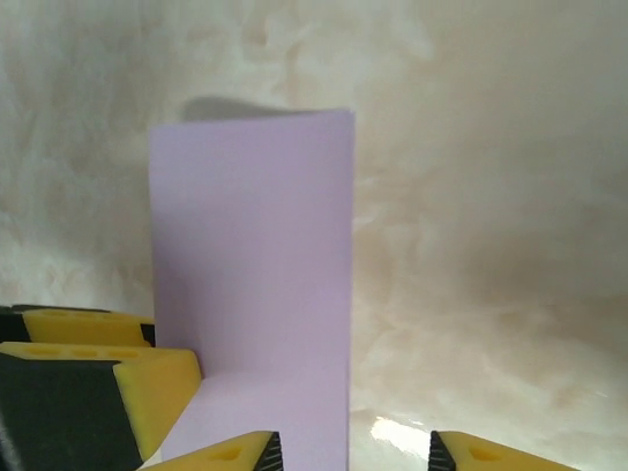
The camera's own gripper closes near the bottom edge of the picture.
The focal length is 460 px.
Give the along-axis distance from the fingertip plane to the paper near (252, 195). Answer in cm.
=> 10.6
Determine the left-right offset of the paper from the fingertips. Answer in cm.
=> left by 4.0
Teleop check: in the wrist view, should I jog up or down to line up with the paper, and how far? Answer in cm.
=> up by 2.6
